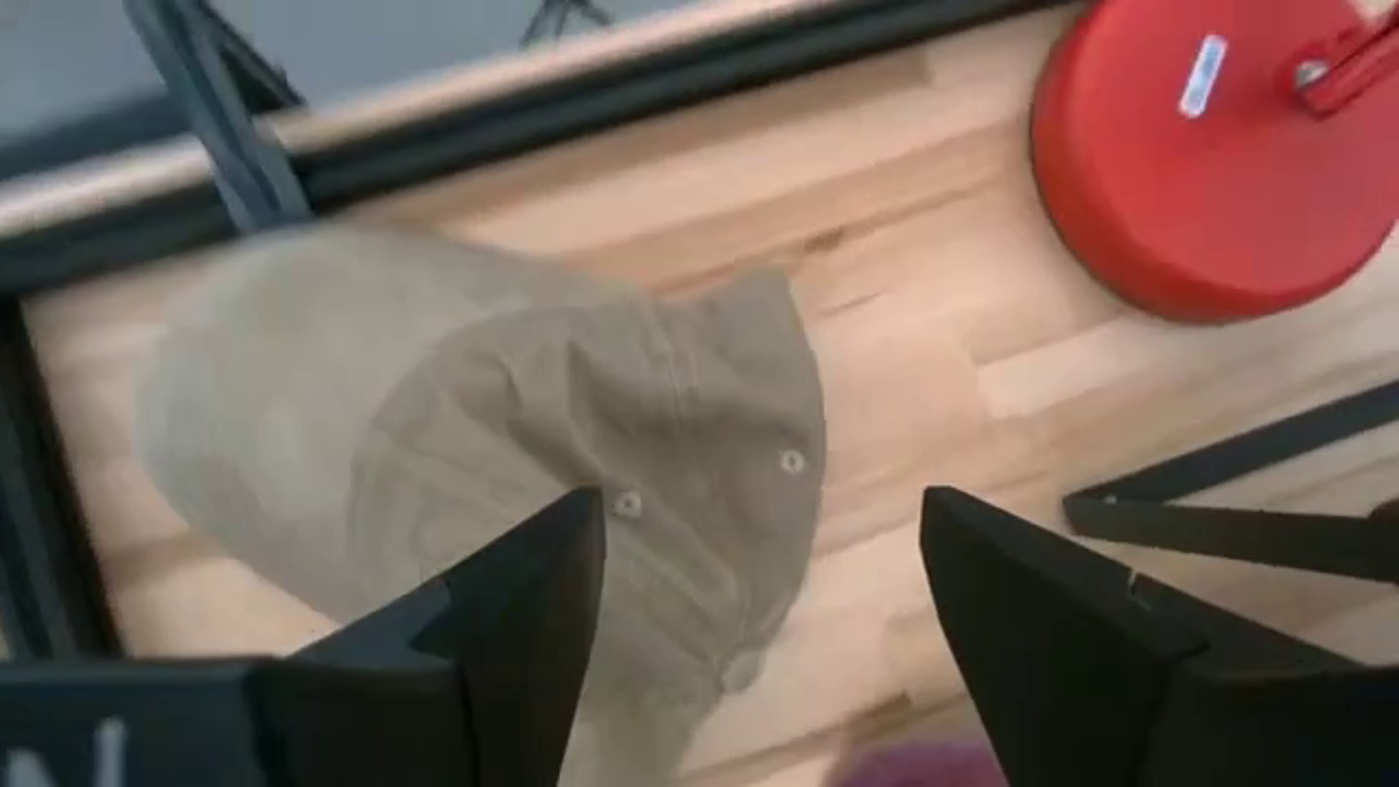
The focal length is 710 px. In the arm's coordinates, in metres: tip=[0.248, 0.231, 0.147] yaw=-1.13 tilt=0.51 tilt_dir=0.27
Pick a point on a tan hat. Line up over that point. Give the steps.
Tan hat: pixel (405, 381)
Where the gripper would land: (700, 515)
Error right in the picture ~ -0.088 m
Error up in the picture ~ 0.038 m
Picture right, in the arm's axes = (cos(yaw), sin(yaw)) = (cos(-1.13), sin(-1.13)) = (0.427, -0.904)
Picture up, in the arm's axes = (-sin(yaw), cos(yaw)) = (0.904, 0.427)
Move = error right * picture right + error up * picture up = -0.088 * (0.427, -0.904) + 0.038 * (0.904, 0.427) = (-0.003, 0.096) m
New position = tip + move = (0.248, 0.231) + (-0.003, 0.096) = (0.245, 0.327) m
Distance to move = sqrt((-0.003)**2 + 0.096**2) = 0.096 m
Already lined up (within 0.02 m)? 0.096 >= 0.02, so no
